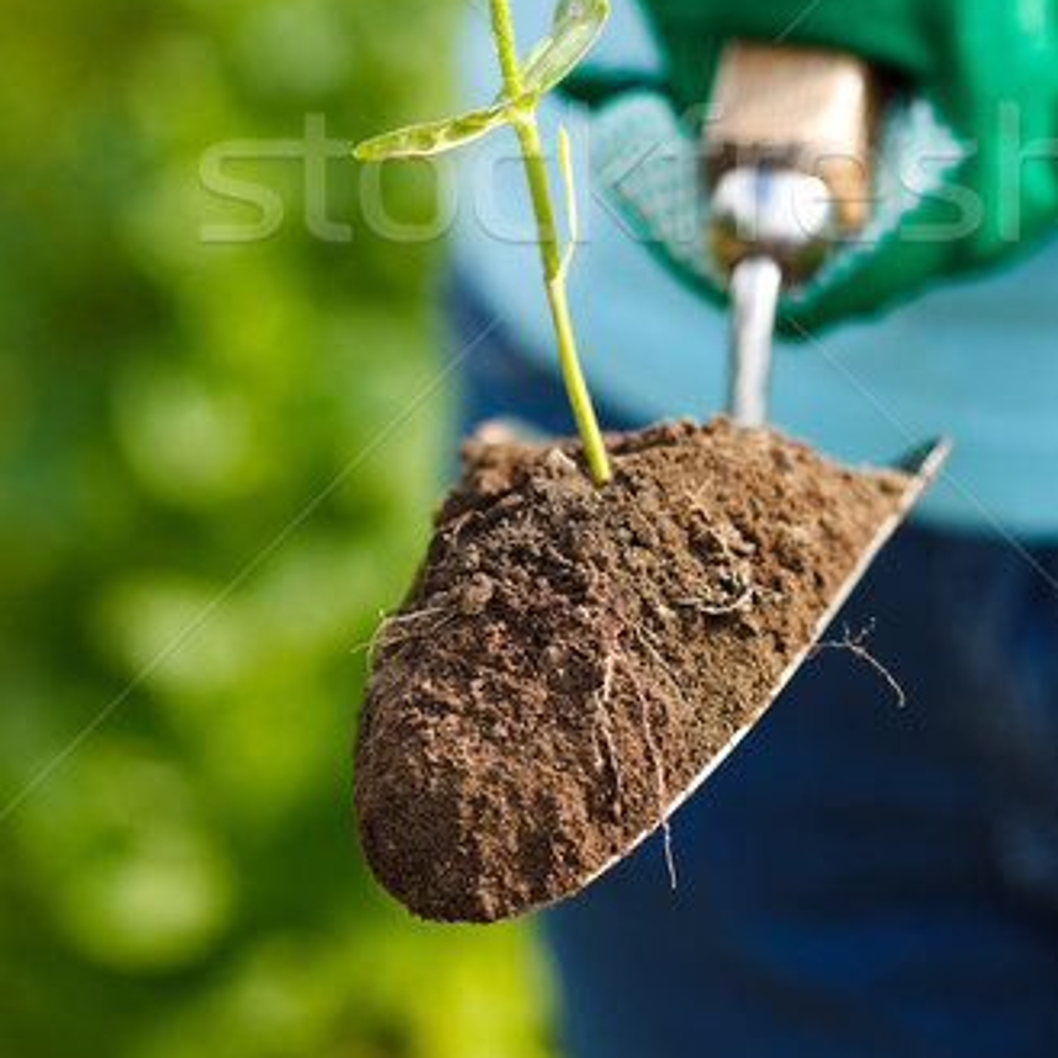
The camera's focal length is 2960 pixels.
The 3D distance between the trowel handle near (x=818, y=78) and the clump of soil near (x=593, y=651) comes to 14.9 cm.
